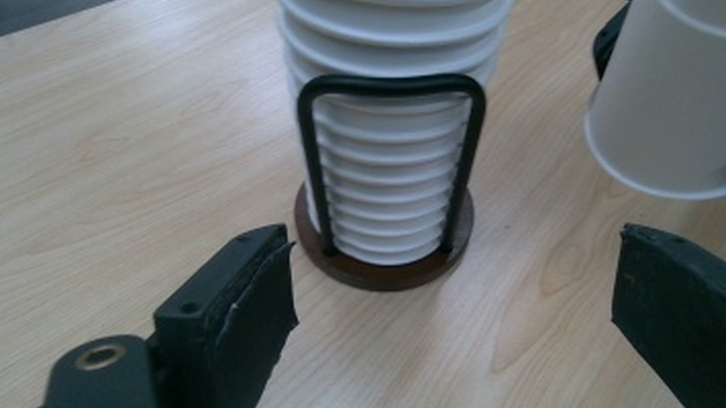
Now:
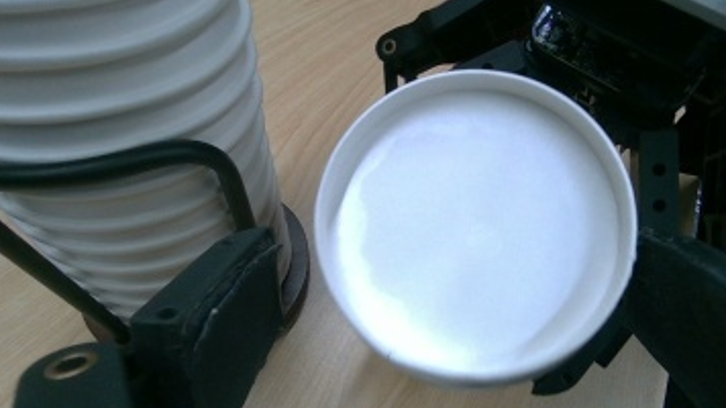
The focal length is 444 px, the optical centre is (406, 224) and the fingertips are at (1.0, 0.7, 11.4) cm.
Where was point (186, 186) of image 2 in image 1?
[444, 115]
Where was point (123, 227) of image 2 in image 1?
[391, 140]
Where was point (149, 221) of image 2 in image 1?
[411, 138]
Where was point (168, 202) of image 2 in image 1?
[426, 127]
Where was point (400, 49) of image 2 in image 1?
[609, 36]
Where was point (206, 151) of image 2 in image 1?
[473, 86]
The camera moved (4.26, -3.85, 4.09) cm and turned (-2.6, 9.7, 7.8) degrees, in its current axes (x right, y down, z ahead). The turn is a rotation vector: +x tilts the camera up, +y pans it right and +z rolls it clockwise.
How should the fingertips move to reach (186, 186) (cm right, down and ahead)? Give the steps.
Same point in image 1: (444, 115)
Lens distortion: small
With the camera's turn undone = (444, 115) rotated by (2.6, -9.7, -7.8) degrees = (352, 94)
Parallax in x = 352 - 186 = 166 px
Pixels from centre = 352 - 406 = -54 px
Depth = (focal length * move right - pixels from centre * move ahead) / parallax = (444 * 4.26 - (-54) * 4.09) / 166 = (1891.44 - (-220.86)) / 166 = 2112.3 / 166 = 12.7 cm
Right of the camera = (x - centre x) * depth / focal length = (186 - 406) * 12.7 / 444 = -6.3 cm
Down from the camera = (y - centre y) * depth / focal length = (186 - 224) * 12.7 / 444 = -1.1 cm
Offset = (right, down, depth) - fingertips = (-6.3, -1.1, 12.7) - (1.0, 0.7, 11.4) = (-7.3, -1.8, 1.3) cm
Is that point where the fingertips would close? no
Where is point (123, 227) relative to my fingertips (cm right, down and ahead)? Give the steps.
Same point in image 1: (391, 140)
Lens distortion: small
With the camera's turn undone = (391, 140) rotated by (2.6, -9.7, -7.8) degrees = (301, 125)
Parallax in x = 301 - 123 = 178 px
Pixels from centre = 301 - 406 = -105 px
Depth = (focal length * move right - pixels from centre * move ahead) / parallax = (444 * 4.26 - (-105) * 4.09) / 178 = (1891.44 - (-429.45)) / 178 = 2320.89 / 178 = 13.0 cm
Right of the camera = (x - centre x) * depth / focal length = (123 - 406) * 13.0 / 444 = -8.3 cm
Down from the camera = (y - centre y) * depth / focal length = (227 - 224) * 13.0 / 444 = 0.1 cm
Offset = (right, down, depth) - fingertips = (-8.3, 0.1, 13.0) - (1.0, 0.7, 11.4) = (-9.3, -0.6, 1.6) cm
Is that point where the fingertips would close? no
